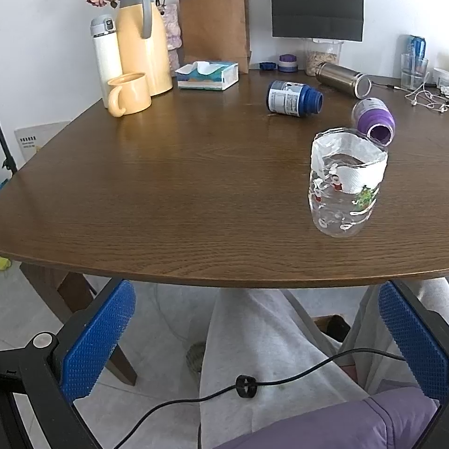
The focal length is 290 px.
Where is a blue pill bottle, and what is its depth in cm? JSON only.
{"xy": [287, 97], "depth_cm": 49.4}
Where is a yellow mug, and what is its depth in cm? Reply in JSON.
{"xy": [129, 97], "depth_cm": 55.5}
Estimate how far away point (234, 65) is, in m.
0.692
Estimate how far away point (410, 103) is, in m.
0.633
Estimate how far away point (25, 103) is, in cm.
94.1
